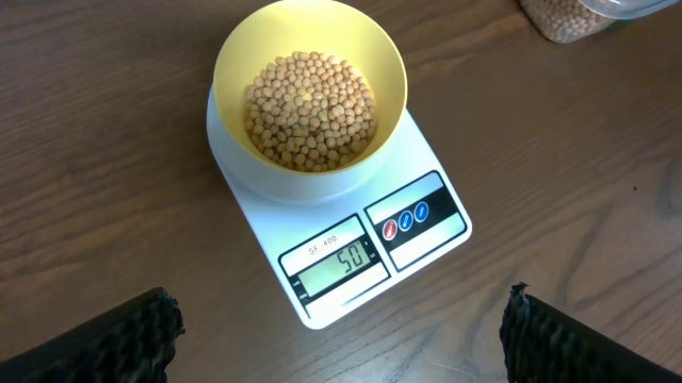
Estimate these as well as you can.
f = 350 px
lateral and vertical TCP move to the bowl at <321, 26> (inches; use signs: + is right and down): (-0.6, -2.8)
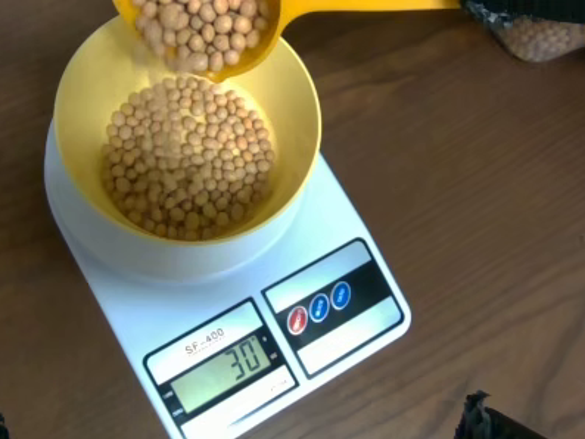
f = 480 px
lateral and vertical TCP move to the pale yellow bowl at <114, 67> (inches; count right and down as positive): (-2.3, -2.2)
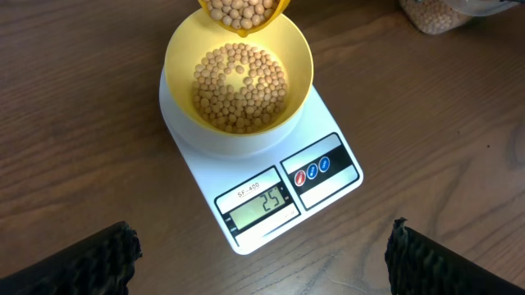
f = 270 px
lateral and vertical TCP move to the pale yellow bowl at <199, 37> (inches; positive means right and down): (-2.2, -2.2)
